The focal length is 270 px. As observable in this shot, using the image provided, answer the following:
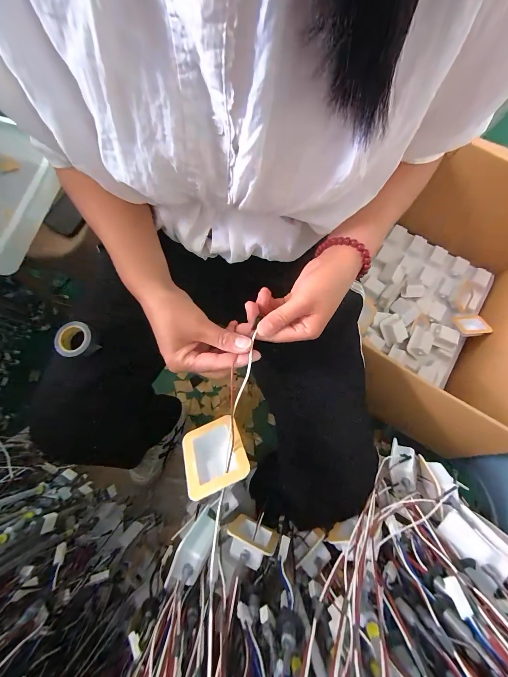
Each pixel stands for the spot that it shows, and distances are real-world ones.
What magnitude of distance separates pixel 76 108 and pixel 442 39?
242 millimetres

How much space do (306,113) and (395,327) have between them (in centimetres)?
62.4

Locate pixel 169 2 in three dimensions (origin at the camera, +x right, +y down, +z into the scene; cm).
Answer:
(-4.4, -17.5, 13.8)

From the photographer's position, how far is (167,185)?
0.225m

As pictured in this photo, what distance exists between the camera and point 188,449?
298mm

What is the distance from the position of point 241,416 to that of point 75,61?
851mm

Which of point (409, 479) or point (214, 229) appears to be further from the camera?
point (409, 479)

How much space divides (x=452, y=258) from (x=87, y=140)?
96.0 cm

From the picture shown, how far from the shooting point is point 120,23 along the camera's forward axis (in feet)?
0.476

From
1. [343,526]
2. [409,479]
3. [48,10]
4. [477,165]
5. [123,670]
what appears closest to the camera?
[48,10]

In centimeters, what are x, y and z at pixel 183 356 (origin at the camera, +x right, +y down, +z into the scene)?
(-6.9, 1.8, 26.1)

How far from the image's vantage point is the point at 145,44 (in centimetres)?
15.4

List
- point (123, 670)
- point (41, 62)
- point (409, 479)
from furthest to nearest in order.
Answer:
point (123, 670), point (409, 479), point (41, 62)

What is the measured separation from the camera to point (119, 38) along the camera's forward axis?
14.9 centimetres

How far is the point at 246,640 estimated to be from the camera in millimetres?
282

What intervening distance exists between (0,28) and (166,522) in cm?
89.3

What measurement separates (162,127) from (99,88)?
0.128 feet

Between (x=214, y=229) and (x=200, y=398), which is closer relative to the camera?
(x=214, y=229)

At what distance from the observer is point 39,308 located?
0.929 metres

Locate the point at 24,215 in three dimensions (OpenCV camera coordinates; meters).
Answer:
(-0.430, -0.231, 0.499)

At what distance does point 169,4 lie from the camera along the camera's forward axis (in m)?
0.139

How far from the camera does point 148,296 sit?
10.51 inches

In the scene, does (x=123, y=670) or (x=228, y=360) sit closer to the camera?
(x=228, y=360)
